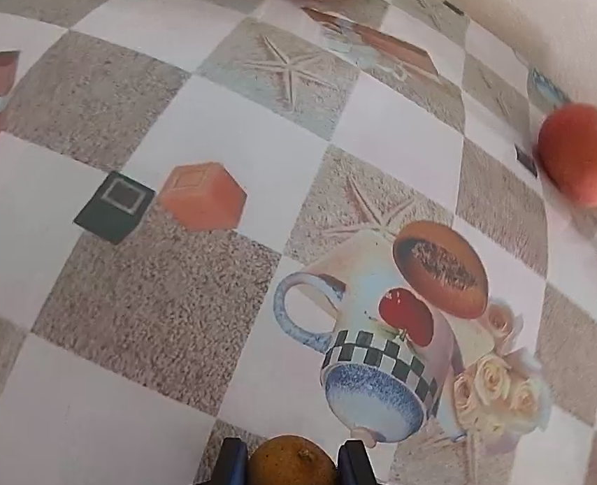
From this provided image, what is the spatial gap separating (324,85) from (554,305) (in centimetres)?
16.5

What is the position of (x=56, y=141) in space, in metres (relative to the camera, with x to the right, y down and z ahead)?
(-0.090, -0.043, 0.143)

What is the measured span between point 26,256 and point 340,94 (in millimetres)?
157

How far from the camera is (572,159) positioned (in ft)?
0.780

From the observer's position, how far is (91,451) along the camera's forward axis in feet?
0.347

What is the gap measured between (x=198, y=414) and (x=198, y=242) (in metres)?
0.058

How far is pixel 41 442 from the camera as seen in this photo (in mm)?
101

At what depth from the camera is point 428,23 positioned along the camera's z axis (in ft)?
0.978

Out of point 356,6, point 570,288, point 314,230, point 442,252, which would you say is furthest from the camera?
point 356,6

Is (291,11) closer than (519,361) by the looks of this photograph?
No

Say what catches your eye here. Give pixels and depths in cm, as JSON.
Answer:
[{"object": "patterned bench", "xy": [155, 321], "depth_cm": 13.1}, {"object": "small round brown fruit", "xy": [293, 479], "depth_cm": 9.4}]

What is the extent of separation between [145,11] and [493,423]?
0.841 feet

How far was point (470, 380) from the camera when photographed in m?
0.165

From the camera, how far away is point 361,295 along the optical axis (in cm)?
16.1

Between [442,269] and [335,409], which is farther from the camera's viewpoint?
[442,269]

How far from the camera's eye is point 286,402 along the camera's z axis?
0.135 m

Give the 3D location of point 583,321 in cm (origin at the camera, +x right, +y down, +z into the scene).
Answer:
(16.7, 3.7, 20.9)

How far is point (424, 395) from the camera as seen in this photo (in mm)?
154
